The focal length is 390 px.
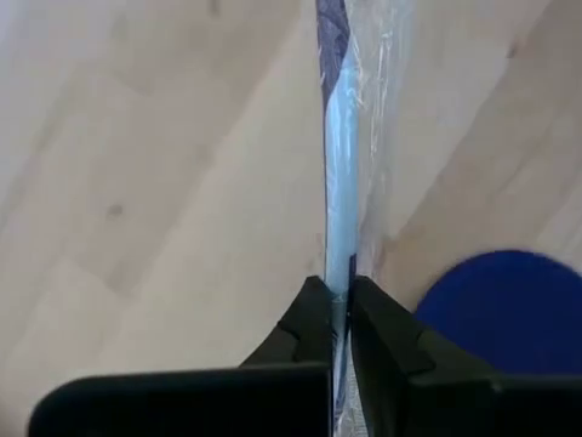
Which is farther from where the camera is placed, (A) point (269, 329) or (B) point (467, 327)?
(A) point (269, 329)

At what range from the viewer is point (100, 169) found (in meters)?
0.204

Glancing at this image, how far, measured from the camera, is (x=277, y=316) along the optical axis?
0.181 m

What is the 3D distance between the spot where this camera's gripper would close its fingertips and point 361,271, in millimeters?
65

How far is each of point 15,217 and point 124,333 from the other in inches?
3.51

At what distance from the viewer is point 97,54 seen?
0.204m

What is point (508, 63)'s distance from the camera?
156 mm

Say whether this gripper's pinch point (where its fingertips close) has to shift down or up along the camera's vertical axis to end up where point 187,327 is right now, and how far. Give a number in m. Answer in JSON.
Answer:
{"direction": "down", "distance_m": 0.033}

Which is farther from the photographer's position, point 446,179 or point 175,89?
point 175,89

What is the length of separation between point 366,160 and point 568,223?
0.084m

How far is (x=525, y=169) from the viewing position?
155 millimetres

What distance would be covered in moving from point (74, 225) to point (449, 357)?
7.93 inches

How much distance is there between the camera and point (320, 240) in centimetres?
17.6

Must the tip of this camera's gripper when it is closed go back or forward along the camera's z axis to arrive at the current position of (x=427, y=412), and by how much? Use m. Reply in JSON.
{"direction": "back", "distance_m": 0.058}

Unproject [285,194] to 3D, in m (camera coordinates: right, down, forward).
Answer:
(-0.002, -0.011, 0.180)

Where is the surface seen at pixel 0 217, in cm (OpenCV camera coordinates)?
(-15.9, 0.0, 21.9)

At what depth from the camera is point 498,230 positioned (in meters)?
0.157

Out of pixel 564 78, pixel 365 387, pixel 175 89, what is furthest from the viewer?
pixel 175 89

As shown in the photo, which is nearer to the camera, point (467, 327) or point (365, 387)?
point (365, 387)

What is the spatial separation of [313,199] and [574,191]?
0.105 m

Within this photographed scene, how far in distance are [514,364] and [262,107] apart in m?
0.154

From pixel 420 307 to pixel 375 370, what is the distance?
99 mm

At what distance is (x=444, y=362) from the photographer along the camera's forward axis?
0.061 meters

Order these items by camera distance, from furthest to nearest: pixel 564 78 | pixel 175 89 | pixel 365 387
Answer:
pixel 175 89, pixel 564 78, pixel 365 387

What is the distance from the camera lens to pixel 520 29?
0.509 feet

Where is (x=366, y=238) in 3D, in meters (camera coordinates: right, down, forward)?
(0.033, 0.009, 0.171)

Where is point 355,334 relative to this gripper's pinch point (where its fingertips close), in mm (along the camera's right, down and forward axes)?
(1, 6, -22)
